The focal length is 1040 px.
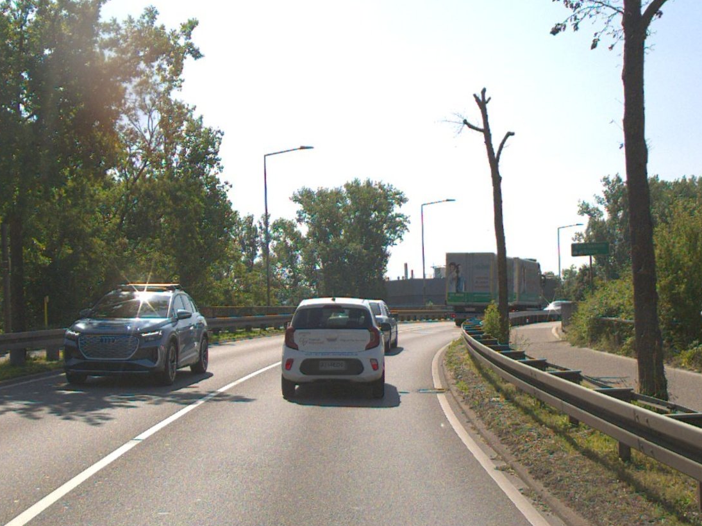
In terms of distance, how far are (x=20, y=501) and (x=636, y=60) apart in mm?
6806

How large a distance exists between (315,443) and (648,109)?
460cm

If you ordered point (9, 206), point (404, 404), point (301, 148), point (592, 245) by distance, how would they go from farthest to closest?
1. point (301, 148)
2. point (592, 245)
3. point (9, 206)
4. point (404, 404)

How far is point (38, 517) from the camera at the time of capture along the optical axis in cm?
699

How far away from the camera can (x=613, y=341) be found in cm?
2354

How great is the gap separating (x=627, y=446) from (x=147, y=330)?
10.7m

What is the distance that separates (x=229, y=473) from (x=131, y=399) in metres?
6.54

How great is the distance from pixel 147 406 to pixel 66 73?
963 centimetres

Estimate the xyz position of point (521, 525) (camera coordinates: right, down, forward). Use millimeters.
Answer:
(1140, 1672, 6927)

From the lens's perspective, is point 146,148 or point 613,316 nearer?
point 613,316

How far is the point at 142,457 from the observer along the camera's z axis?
9.75 metres

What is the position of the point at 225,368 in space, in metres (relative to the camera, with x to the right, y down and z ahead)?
(-2.62, 2.10, 21.44)

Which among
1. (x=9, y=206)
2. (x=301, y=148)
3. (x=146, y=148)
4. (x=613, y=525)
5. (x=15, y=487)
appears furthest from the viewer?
(x=301, y=148)

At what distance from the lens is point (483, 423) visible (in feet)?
39.9

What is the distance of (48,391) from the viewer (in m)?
16.2

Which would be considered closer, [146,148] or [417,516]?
[417,516]

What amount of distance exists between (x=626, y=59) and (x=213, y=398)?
26.2 feet

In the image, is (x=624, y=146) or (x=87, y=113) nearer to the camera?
(x=624, y=146)

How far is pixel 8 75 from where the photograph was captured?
66.8 feet

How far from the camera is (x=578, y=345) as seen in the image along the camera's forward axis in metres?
25.4

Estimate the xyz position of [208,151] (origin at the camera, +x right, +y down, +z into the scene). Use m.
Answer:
(-6.26, -4.63, 45.13)

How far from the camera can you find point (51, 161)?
23.2 meters

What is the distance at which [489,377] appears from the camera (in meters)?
17.0
